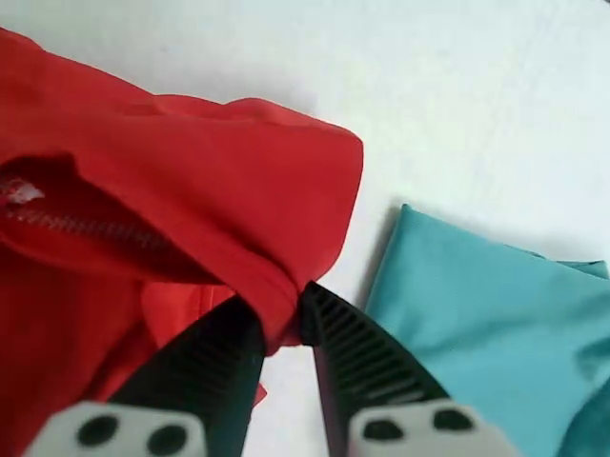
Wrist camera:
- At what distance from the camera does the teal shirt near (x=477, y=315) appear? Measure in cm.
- That's 22.1 cm.
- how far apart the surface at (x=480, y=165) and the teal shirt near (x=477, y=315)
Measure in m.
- Approximately 0.082 m.
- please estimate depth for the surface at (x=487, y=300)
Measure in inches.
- Somewhere near 8.8 in.
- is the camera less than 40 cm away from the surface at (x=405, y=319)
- yep
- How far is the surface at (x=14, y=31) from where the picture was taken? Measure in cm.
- Roughly 19.9 cm from the viewpoint.
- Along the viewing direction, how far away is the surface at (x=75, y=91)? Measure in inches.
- Depth: 7.5 in.
